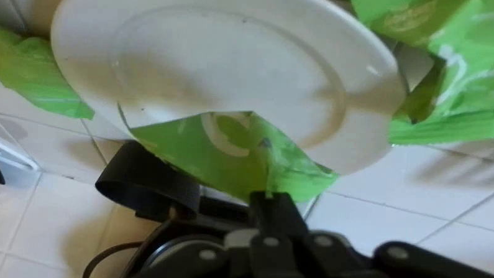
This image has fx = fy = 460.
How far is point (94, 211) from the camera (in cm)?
58.3
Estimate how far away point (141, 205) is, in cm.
47.1
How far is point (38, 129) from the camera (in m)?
0.477
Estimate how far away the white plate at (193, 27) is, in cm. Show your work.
Real span: about 19.8 cm
Edge pixels: (50, 26), (405, 94)
Span in pixels = sqrt((405 - 50)^2 + (94 - 26)^2) = 361 px
Depth = focal length * real span / span in pixels = 460 * 19.8 / 361 = 25.2 cm
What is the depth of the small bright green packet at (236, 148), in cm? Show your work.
Real span: about 3.5 cm
Edge pixels: (213, 188), (256, 114)
Span in pixels = sqrt((256 - 213)^2 + (188 - 114)^2) = 86 px
Depth = focal length * real span / span in pixels = 460 * 3.5 / 86 = 18.7 cm
